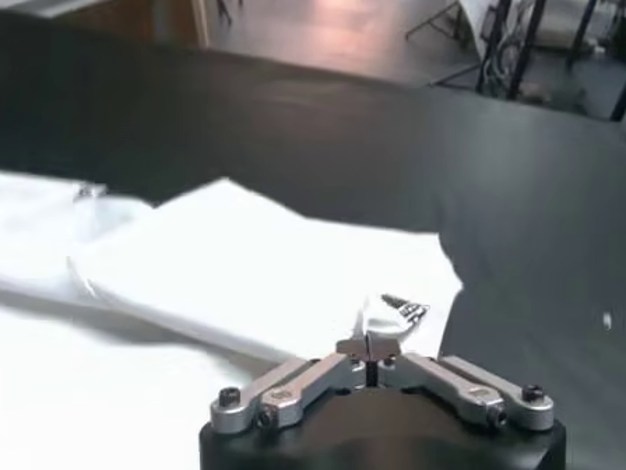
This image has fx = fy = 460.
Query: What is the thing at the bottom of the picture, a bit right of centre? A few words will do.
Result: a robot gripper
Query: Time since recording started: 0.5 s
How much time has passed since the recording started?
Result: 0.5 seconds have passed since the recording started.
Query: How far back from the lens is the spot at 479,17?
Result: The camera is 278.7 centimeters from the spot at 479,17.
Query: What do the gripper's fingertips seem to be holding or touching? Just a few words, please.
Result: thin white material
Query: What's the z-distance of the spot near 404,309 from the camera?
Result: It's about 28.3 centimeters away.
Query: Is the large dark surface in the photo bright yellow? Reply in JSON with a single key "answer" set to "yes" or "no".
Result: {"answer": "no"}
